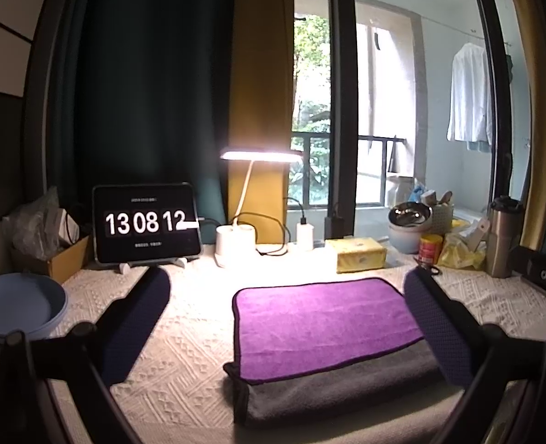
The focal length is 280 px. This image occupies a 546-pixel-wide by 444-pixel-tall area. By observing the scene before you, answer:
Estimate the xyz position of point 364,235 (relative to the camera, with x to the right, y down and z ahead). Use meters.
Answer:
(0.316, 0.050, 0.937)

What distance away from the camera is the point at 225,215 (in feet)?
2.290

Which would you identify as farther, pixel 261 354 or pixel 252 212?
pixel 252 212

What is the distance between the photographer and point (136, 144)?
0.601 m

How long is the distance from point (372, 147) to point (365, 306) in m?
2.514

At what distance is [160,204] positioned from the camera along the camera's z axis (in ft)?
2.030

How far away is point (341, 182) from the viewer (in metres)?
0.831

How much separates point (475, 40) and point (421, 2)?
62.8cm

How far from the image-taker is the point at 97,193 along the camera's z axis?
0.545 metres

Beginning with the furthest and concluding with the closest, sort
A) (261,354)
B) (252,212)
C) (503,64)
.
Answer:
(503,64) → (252,212) → (261,354)

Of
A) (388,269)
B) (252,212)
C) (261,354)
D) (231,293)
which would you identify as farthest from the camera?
(252,212)

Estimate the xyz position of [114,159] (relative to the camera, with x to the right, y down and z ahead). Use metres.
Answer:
(-0.392, -0.143, 0.601)

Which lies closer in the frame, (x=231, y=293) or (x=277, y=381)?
(x=277, y=381)

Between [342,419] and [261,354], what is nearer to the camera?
[342,419]

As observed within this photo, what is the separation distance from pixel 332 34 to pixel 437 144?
6.766ft

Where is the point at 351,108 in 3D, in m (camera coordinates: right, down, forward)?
(0.237, -0.341, 0.778)

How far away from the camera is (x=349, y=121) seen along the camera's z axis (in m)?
0.787

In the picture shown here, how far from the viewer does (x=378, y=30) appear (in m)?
2.186

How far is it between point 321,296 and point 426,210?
396 mm

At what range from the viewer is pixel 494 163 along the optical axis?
97.7 centimetres

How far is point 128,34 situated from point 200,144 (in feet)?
1.135

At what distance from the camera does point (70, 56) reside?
0.455 meters

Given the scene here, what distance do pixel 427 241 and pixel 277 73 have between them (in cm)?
52.0
